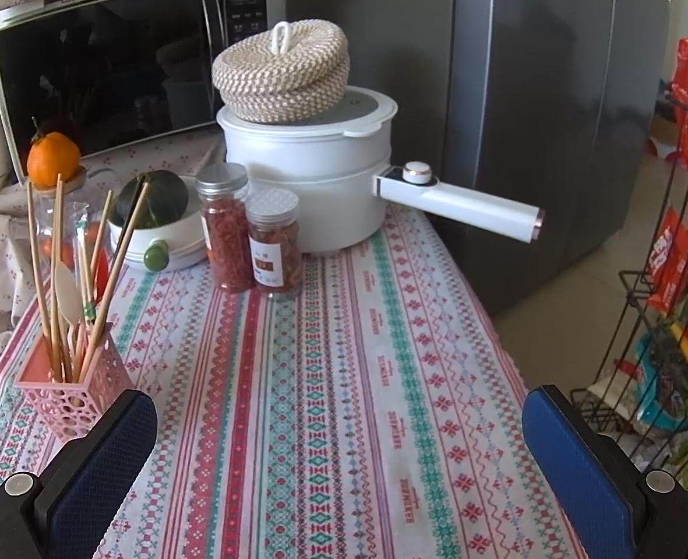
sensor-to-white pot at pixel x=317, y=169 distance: 48.4 cm
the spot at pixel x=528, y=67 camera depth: 57.2 cm
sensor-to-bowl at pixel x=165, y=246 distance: 48.5 cm
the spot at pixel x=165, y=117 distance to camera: 62.6 cm
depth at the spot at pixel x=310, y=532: 28.4 cm
